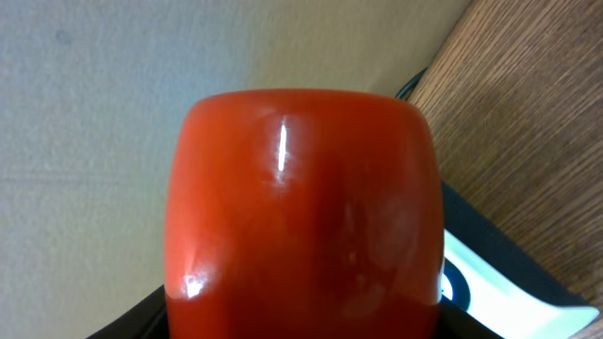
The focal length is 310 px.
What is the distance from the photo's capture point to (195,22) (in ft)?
0.461

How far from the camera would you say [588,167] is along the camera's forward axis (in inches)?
5.64

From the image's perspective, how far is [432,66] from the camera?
216mm

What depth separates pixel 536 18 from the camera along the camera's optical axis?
0.165m

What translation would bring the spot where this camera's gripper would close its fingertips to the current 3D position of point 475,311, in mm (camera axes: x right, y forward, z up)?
(71, 27, -23)

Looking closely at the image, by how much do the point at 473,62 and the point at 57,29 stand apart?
22.0 centimetres

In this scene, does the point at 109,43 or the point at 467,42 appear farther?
the point at 467,42

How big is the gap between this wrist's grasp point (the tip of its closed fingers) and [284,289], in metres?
0.039

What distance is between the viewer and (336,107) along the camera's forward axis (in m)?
0.063

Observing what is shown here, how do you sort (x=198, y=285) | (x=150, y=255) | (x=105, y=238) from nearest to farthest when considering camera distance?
(x=198, y=285) < (x=105, y=238) < (x=150, y=255)

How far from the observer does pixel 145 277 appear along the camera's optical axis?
9.71 inches

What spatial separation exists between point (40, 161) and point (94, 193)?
1.27 inches

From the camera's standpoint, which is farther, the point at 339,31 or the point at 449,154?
the point at 449,154

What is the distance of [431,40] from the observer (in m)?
0.200

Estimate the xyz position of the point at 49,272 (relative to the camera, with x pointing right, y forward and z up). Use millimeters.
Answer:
(-166, 202, -70)

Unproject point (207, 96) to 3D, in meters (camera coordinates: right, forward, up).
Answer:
(-0.049, 0.165, 0.039)

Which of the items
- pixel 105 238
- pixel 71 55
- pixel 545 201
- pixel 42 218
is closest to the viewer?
pixel 71 55

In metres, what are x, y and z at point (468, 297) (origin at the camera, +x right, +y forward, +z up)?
(0.069, 0.123, -0.052)

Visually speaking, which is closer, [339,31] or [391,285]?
[391,285]

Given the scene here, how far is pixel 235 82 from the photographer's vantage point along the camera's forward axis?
167 mm

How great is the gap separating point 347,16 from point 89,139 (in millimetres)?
149

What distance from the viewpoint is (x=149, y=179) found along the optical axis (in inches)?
7.28

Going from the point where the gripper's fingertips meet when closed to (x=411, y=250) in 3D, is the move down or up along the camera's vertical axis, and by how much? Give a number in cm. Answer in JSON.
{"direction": "up", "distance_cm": 1.8}

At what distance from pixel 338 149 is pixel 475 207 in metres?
0.164

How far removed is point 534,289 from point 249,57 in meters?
0.165

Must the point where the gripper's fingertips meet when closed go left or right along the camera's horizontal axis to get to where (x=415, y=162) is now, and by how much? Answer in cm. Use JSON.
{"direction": "right", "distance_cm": 2.6}

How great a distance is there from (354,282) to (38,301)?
0.263 metres
